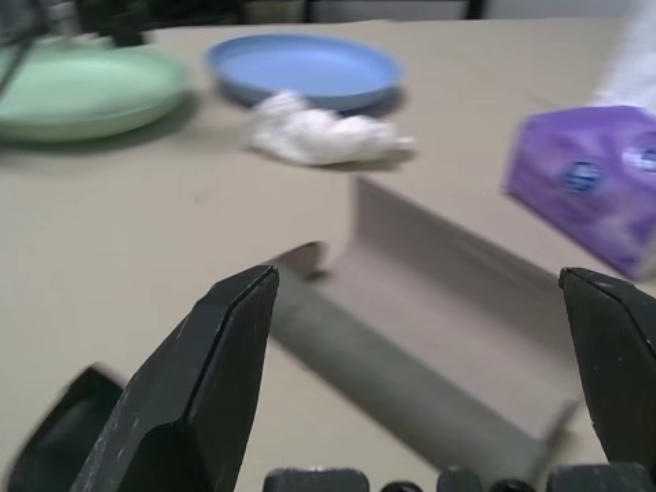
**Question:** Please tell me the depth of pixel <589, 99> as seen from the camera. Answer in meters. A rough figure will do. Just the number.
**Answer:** 0.60

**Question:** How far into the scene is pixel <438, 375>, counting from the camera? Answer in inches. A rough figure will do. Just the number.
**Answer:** 8

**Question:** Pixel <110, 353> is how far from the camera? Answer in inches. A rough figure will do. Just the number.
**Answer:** 10

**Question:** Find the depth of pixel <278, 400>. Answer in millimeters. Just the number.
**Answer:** 231

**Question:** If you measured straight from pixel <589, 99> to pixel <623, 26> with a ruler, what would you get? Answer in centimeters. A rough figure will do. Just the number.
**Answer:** 56

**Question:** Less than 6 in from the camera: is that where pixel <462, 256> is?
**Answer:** no

